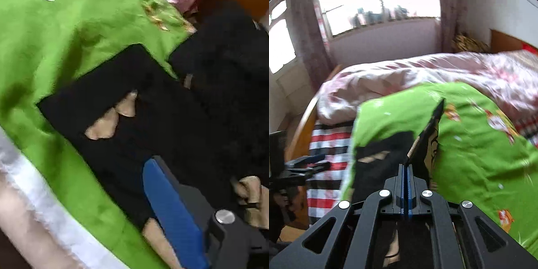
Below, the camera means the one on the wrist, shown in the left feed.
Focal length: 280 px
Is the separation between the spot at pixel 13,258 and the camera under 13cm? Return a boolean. false
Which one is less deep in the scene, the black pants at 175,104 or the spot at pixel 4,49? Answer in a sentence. Of the black pants at 175,104 and the spot at pixel 4,49, the shallower in depth is the spot at pixel 4,49.
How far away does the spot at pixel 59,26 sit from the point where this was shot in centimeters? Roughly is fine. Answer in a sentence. The depth at the spot at pixel 59,26 is 22cm.
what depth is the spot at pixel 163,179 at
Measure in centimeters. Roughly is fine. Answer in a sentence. The photo places the spot at pixel 163,179 at a depth of 11cm.
